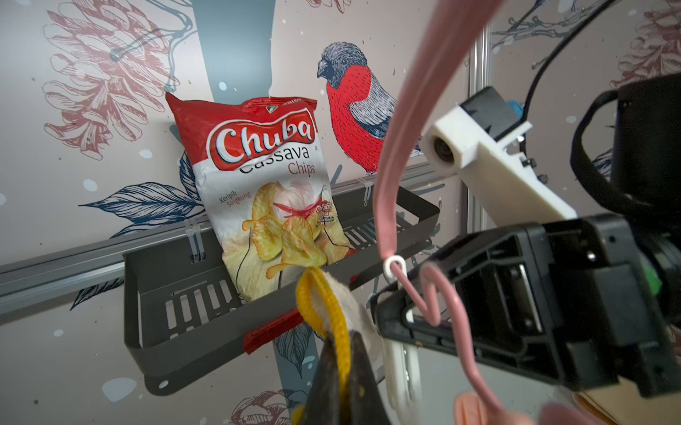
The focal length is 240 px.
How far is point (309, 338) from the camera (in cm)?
48.6
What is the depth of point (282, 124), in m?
0.30
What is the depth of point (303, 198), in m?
0.27
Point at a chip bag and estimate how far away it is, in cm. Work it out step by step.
Location: (252, 143)
Edge pixels: (201, 199), (323, 158)
Size in the image = √((323 − 201)² + (199 − 158)²) = 129 px
True size ≈ 14.9 cm
Distance = focal length × true size ÷ size in the image = 240 × 14.9 ÷ 129 = 27.7 cm
